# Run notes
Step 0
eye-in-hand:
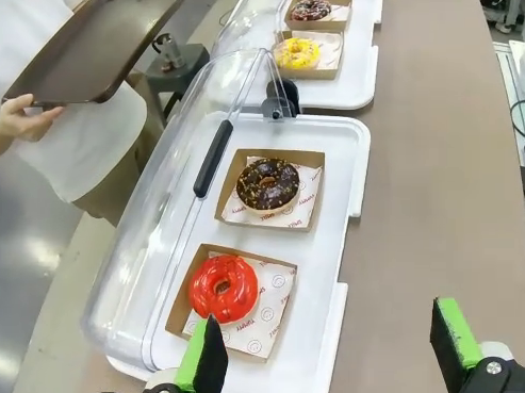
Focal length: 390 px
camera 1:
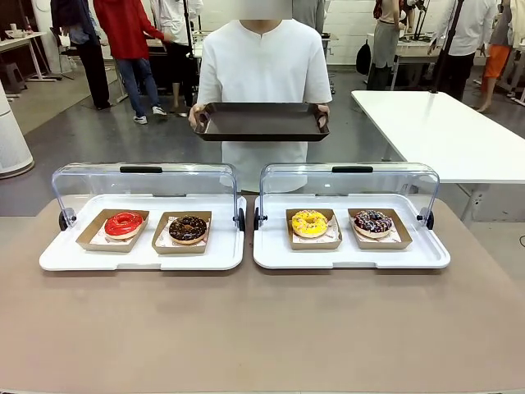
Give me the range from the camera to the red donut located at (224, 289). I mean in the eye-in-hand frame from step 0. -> about 48.3cm
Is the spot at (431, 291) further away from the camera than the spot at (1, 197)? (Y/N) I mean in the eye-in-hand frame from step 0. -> N
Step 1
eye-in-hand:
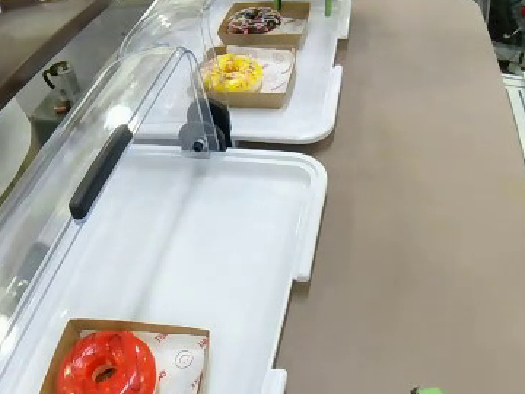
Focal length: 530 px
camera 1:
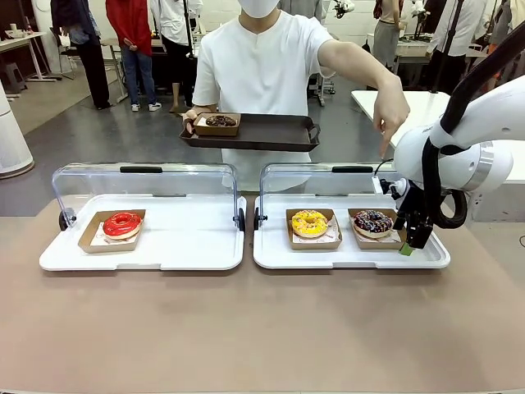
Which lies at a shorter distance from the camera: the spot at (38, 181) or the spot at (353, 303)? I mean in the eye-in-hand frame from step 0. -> the spot at (353, 303)
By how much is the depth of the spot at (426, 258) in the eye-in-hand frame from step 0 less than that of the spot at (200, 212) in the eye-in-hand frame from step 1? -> 12.0cm
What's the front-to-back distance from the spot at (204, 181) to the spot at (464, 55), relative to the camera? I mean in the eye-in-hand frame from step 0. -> about 31.2cm
